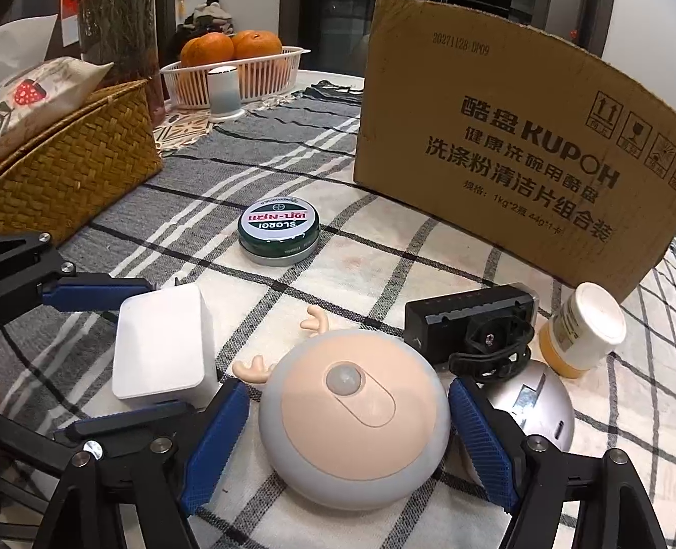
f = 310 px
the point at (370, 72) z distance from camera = 16.8 cm.
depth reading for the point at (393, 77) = 16.3 cm.
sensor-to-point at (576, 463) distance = 5.6 cm.
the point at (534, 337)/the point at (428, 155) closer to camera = The point at (534, 337).
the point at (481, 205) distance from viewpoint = 18.8 cm.
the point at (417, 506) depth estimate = 9.3 cm.
